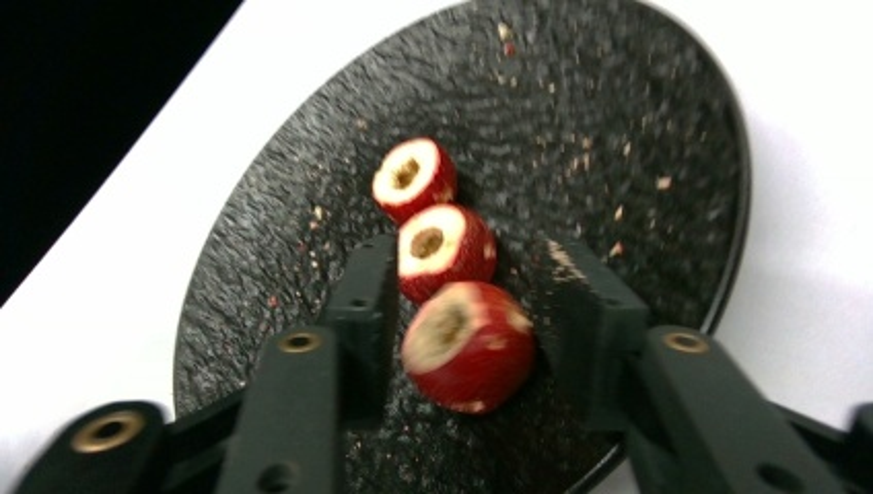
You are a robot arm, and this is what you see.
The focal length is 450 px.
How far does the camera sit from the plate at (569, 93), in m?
0.143 m
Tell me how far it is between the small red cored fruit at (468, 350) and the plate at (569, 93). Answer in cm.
9.6 cm
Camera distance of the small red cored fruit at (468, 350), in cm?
8.6 cm
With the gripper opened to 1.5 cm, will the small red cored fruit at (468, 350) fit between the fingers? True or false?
false
